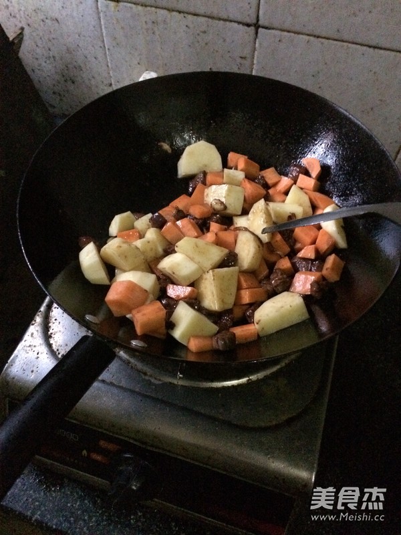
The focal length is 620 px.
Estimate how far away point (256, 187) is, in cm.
58.7
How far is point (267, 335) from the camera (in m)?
0.50
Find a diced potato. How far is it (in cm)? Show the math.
Pixel: (280, 313)
Endpoints: (254, 324), (303, 302)
Size in the image = sqrt((303 - 254)^2 + (324 - 302)^2) = 54 px
Real size ≈ 4.3 cm
Distance from the camera = focal length * real size / size in the image = 620 * 4.3 / 54 = 49.4 cm
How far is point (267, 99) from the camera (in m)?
0.59
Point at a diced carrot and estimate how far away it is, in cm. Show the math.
Pixel: (125, 297)
Endpoints: (106, 303), (147, 291)
Size in the image = sqrt((147 - 106)^2 + (303 - 291)^2) = 43 px
Real size ≈ 3.4 cm
Distance from the camera = focal length * real size / size in the image = 620 * 3.4 / 43 = 49.0 cm
